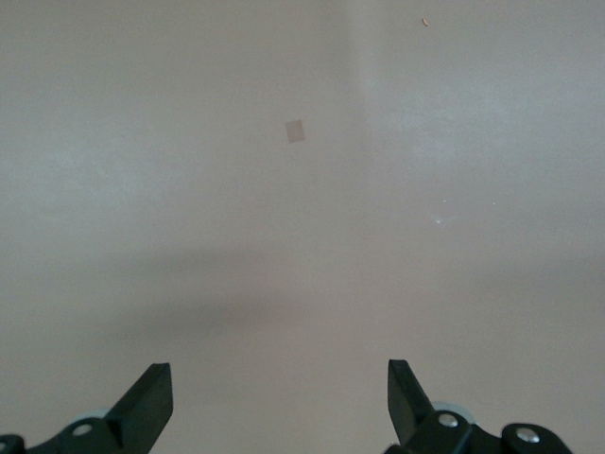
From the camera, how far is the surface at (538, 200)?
around 0.524 meters
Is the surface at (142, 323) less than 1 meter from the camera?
yep
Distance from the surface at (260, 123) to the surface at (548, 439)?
around 0.495 meters
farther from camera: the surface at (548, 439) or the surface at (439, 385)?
the surface at (439, 385)
